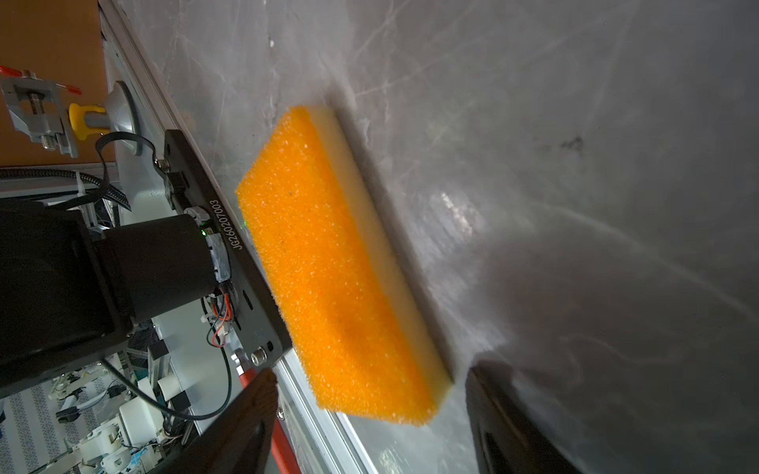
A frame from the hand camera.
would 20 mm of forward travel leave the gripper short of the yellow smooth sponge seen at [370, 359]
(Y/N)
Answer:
N
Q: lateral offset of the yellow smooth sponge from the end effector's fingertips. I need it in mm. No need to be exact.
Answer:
right 1 mm
